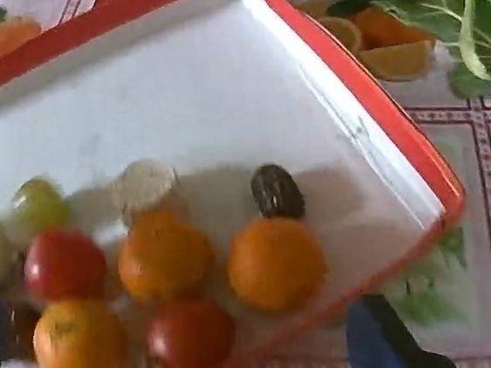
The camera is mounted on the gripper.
If someone dragged the orange at <273, 258> to the tray at <201, 73>, would that drag bring the object closer to the camera or farther from it? Answer: farther
Suppose the fingers open to 2.5 in. Is the orange at <273, 258> too wide to slip between them? Answer: no
For reaching the orange at <273, 258>, does the tray at <201, 73> go up or down in the picture? Answer: down
